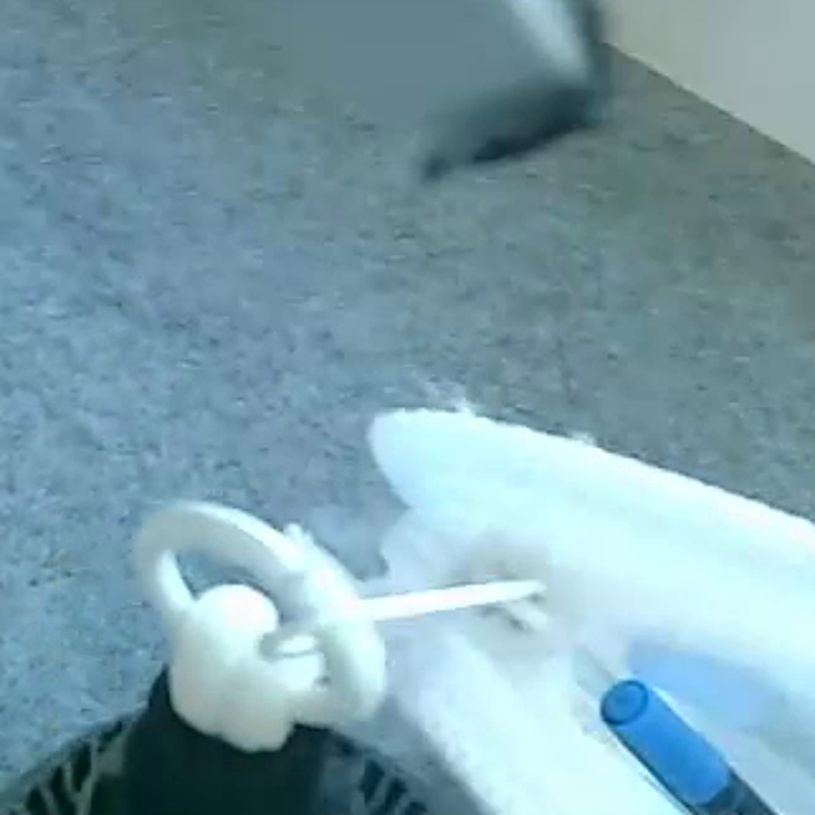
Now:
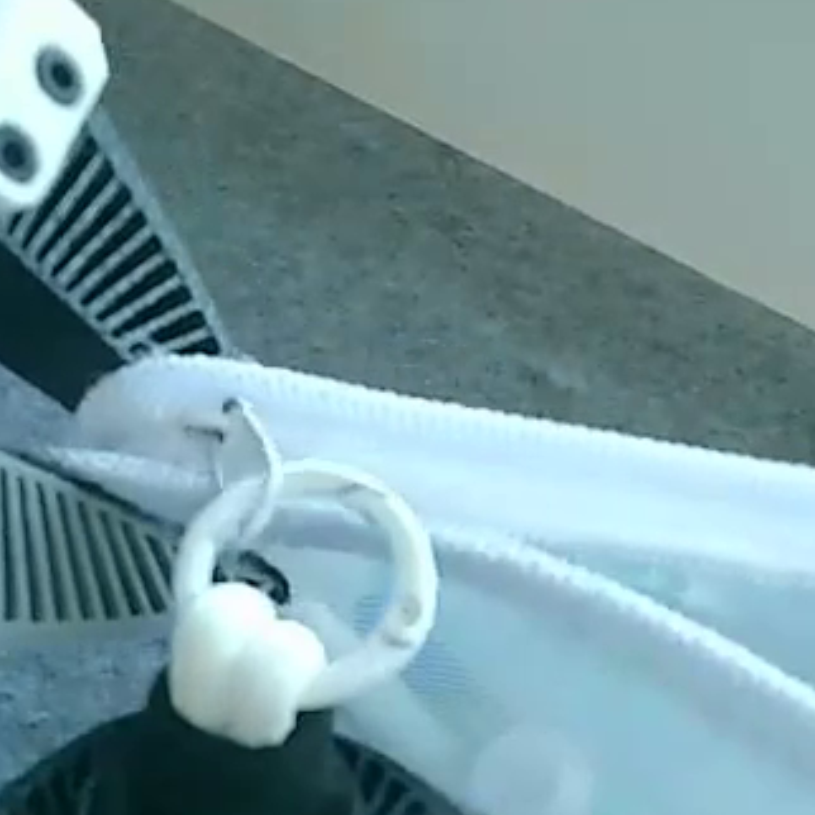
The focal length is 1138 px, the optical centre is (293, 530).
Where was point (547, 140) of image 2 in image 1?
out of view
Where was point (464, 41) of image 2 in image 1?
[814, 30]
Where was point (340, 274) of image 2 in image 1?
[644, 277]
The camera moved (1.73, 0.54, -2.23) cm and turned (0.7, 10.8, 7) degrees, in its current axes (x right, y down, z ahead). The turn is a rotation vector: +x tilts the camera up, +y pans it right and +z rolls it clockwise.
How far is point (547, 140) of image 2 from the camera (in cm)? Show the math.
Match in image 1: out of view, so can't triangulate
Depth by eye ≈ 52.6 cm
